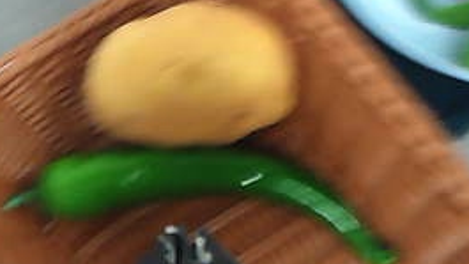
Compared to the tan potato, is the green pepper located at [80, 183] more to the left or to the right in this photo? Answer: Left
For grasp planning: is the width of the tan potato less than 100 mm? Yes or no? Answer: Yes
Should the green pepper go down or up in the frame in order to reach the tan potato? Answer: Up
